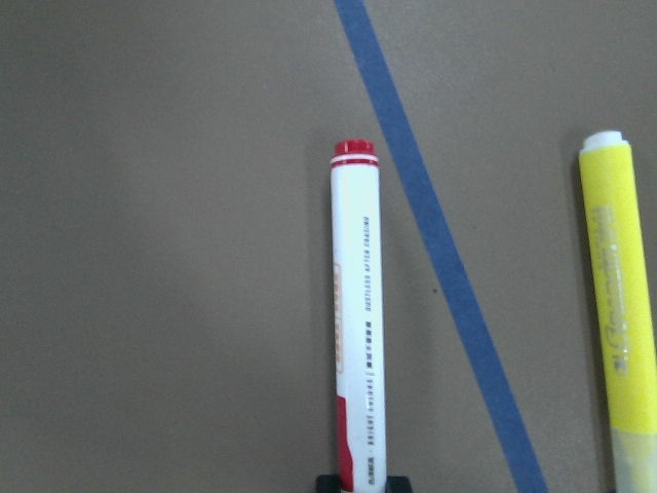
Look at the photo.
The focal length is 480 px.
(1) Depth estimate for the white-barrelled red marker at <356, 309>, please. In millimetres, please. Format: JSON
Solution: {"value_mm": 144}
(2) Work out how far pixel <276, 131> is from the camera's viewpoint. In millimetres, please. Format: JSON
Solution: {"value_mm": 161}
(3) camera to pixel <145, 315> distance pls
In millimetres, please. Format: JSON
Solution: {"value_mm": 155}
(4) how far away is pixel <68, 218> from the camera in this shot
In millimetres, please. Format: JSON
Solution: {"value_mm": 157}
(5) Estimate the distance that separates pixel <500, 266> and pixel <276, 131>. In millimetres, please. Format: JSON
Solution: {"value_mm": 88}
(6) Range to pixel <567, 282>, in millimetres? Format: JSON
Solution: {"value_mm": 160}
